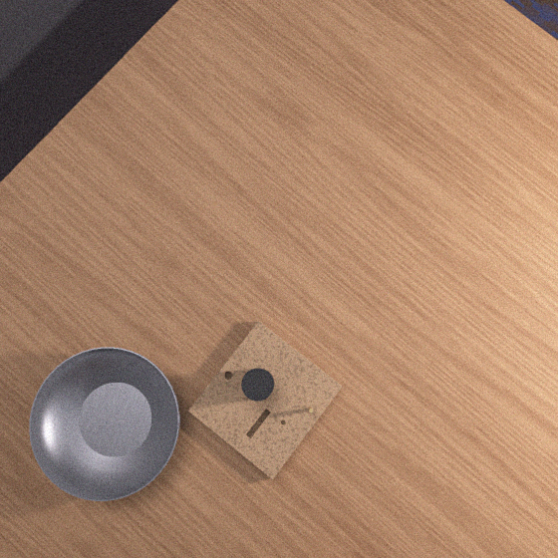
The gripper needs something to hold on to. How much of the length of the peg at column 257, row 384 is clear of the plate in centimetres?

4.4

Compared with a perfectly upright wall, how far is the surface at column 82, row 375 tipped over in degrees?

57

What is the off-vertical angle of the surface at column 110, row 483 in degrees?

49

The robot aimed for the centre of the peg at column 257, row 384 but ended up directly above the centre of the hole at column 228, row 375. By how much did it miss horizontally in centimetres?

3.3

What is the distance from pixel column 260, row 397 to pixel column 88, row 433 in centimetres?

19.5

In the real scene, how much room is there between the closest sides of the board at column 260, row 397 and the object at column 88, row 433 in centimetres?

1.2

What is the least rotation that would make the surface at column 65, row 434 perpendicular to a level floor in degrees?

62

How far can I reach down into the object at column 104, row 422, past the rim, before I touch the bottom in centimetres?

3.8

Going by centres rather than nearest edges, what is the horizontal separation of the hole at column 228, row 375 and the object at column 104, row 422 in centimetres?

12.8

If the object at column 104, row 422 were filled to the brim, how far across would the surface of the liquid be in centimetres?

14.6

